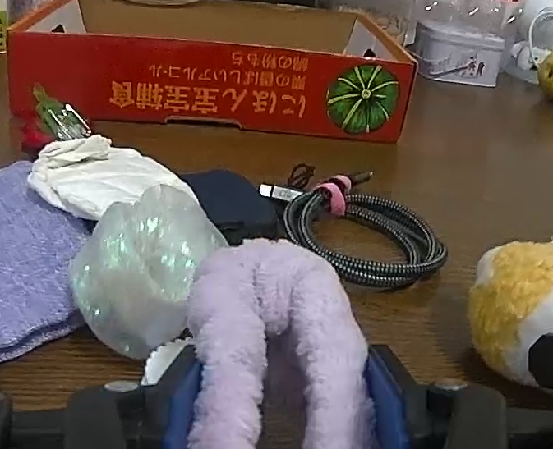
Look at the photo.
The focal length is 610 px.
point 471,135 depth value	0.545 meters
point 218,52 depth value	0.445 meters
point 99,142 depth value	0.325 meters
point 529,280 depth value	0.218 meters
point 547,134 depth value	0.590 meters
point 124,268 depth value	0.212 meters
